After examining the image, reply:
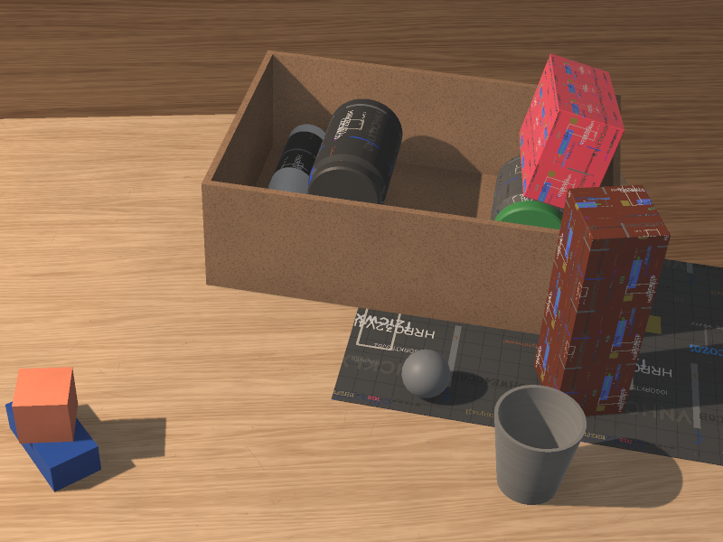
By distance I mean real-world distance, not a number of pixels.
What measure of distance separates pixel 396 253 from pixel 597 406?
0.228m

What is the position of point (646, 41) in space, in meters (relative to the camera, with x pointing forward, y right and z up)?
(3.193, 0.778, 0.627)

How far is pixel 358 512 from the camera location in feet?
3.072

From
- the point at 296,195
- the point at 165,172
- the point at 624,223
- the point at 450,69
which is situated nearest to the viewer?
the point at 624,223

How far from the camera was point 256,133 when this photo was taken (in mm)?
1239

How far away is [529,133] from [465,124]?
124 mm

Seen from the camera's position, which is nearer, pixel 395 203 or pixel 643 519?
pixel 643 519

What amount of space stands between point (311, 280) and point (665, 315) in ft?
1.138

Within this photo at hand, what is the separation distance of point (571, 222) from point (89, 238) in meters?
0.512

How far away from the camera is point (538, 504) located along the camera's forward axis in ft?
3.121

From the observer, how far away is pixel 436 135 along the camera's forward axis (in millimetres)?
1291

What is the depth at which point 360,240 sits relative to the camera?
1.079m

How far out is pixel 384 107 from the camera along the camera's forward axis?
122.4cm

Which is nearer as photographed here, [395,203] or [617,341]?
[617,341]

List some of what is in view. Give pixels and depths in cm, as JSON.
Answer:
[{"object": "box", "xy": [568, 131], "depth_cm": 105.5}, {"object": "cup", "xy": [535, 428], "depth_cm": 96.9}]

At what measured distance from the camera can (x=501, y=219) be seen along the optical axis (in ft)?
3.757

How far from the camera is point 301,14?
3.223 metres

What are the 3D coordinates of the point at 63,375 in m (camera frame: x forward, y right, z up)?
(0.941, -0.239, -0.084)
